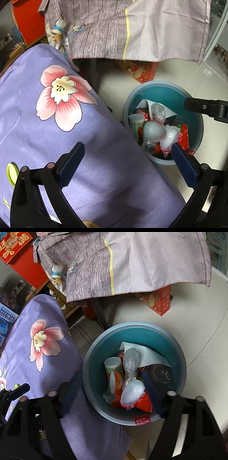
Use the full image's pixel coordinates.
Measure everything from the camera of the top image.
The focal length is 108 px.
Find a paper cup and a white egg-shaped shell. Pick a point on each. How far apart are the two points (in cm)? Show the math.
Paper cup: pixel (136, 121), depth ≈ 30.6 cm
White egg-shaped shell: pixel (153, 131), depth ≈ 25.4 cm
Offset in the image plane ≈ 4.5 cm
Depth offset = 30.6 − 25.4 = 5.2 cm
Total distance = √(offset in the image plane² + depth offset²) = √(4.5² + 5.2²) = 6.9 cm
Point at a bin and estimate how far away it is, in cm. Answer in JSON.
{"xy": [165, 84], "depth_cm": 30.3}
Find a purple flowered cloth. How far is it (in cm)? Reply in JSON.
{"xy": [42, 122], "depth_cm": 16.2}
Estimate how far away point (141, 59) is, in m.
0.432
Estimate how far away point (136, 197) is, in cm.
12.3
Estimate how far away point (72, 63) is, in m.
0.467
